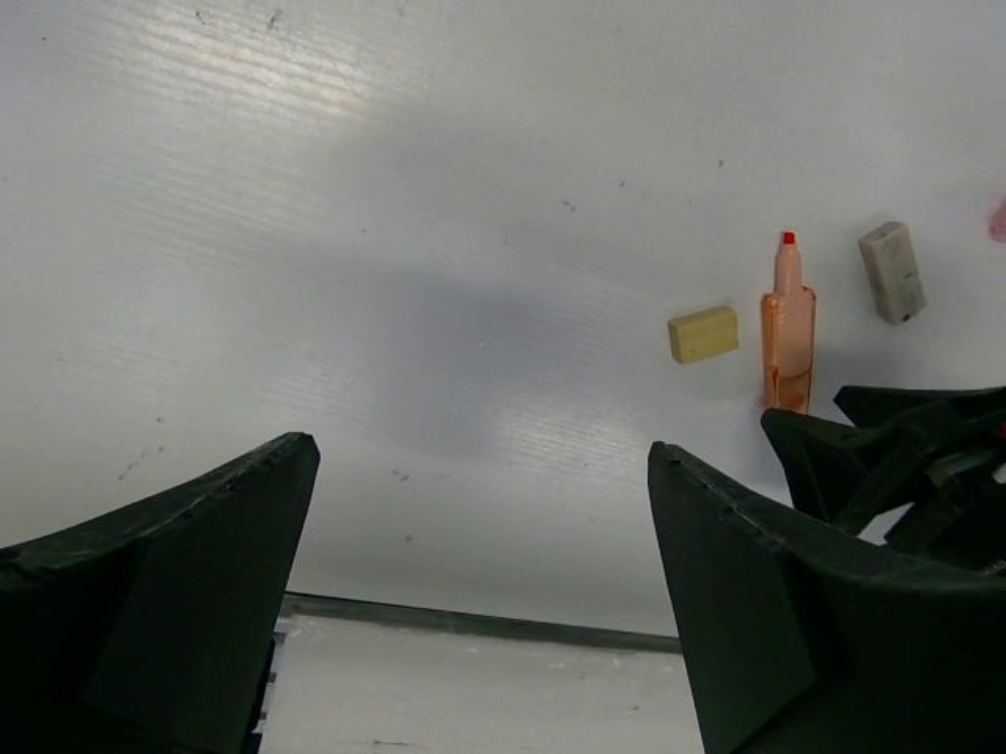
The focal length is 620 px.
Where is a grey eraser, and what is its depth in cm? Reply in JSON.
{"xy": [888, 255], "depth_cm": 32.0}
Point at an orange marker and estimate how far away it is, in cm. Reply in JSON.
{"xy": [788, 307], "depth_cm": 32.0}
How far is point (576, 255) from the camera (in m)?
0.299
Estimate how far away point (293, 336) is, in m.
0.288
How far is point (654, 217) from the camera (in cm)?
29.9
